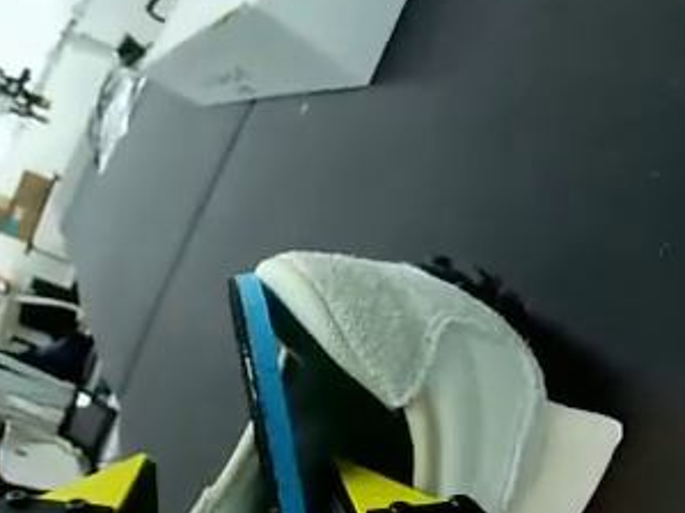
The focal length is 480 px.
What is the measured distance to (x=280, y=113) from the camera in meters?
0.425

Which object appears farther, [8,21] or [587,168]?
[8,21]

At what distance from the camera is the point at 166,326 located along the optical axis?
0.448 metres

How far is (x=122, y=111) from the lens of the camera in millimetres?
1177

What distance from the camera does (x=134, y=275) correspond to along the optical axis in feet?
1.937

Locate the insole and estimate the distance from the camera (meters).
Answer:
(276,415), 0.100 meters

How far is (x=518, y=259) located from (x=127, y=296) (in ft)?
1.711

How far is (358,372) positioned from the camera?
0.331ft

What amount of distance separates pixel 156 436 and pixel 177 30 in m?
0.502

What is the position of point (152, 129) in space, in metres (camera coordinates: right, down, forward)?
(-0.348, -0.245, 0.841)

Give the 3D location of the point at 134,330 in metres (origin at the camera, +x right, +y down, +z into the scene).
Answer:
(-0.237, 0.085, 0.515)

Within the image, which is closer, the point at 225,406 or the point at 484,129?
the point at 484,129

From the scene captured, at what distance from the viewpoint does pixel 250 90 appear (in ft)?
1.499

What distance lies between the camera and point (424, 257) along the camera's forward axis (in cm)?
23.7

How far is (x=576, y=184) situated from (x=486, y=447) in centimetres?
12.5

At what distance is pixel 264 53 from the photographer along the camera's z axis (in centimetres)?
34.9

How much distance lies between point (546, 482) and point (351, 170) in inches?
8.96

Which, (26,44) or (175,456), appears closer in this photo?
(175,456)
